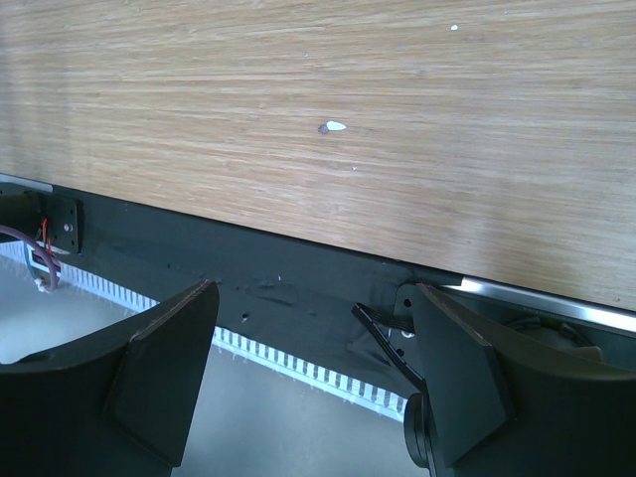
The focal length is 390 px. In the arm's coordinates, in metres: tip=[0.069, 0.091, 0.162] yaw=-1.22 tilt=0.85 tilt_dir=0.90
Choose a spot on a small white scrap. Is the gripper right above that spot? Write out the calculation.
Small white scrap: pixel (334, 126)
Spot straight below the gripper: (424, 231)
Error right in the image ≈ -0.073 m
Error up in the image ≈ 0.076 m
Image right, in the arm's axes = (cos(yaw), sin(yaw)) = (cos(-1.22), sin(-1.22)) = (0.344, -0.939)
Image up, in the arm's axes = (-sin(yaw), cos(yaw)) = (0.939, 0.344)
Move = error right × image right + error up × image up = -0.073 × (0.344, -0.939) + 0.076 × (0.939, 0.344) = (0.046, 0.095) m
Target = tip + move = (0.069, 0.091) + (0.046, 0.095) = (0.115, 0.186) m
Length of the move = √(0.046² + 0.095²) = 0.106 m
Lined up (within 0.02 m)? 0.106 ≥ 0.02, so no
